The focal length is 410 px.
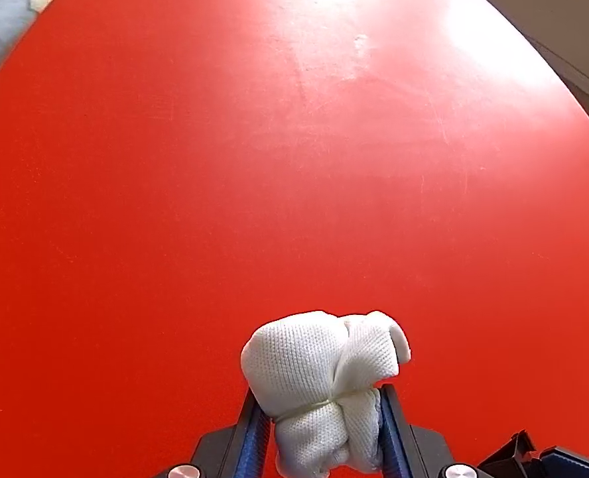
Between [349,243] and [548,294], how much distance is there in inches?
4.60

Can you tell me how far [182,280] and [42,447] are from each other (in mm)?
90

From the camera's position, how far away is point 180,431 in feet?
0.43

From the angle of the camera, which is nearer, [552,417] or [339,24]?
[552,417]

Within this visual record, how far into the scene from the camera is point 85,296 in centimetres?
15.4

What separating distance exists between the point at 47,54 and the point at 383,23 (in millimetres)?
279

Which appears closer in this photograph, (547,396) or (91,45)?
(547,396)

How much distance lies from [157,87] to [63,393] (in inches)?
7.16

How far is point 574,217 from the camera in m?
0.23

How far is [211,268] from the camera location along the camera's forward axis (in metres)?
0.17

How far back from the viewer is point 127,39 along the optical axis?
26.1 cm

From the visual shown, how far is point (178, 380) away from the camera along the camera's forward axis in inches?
5.59

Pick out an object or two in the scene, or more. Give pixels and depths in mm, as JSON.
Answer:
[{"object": "white balled-up cloth wad", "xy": [326, 372], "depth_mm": 93}, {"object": "red table", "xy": [251, 148], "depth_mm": 212}]

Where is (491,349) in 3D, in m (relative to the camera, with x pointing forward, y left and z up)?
(0.169, -0.092, -0.049)

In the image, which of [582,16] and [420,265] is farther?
[582,16]

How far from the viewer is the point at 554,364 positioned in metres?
0.17

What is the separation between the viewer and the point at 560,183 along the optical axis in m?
0.25

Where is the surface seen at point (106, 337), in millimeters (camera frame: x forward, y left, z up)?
(146, 75, -37)
